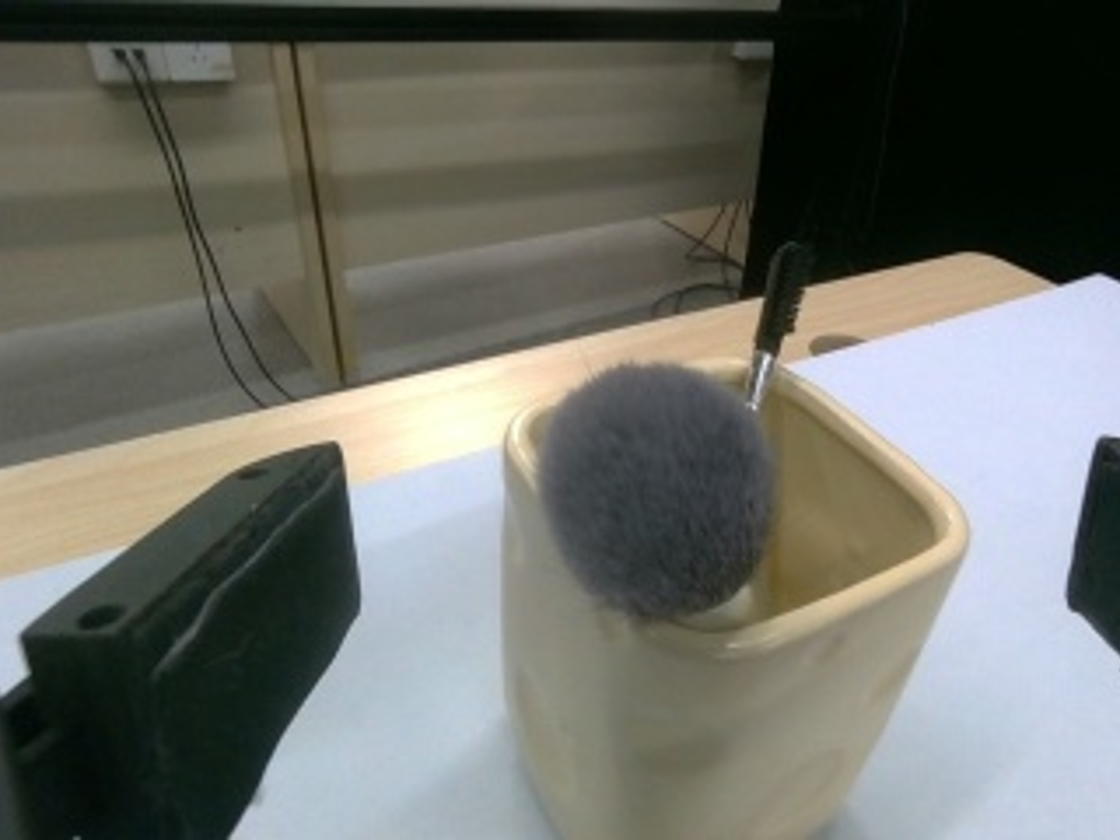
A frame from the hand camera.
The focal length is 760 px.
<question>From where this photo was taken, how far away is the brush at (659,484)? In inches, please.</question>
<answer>3.6 inches</answer>
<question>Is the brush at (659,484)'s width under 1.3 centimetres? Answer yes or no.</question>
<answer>no</answer>
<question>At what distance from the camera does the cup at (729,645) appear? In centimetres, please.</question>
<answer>12.3 centimetres</answer>
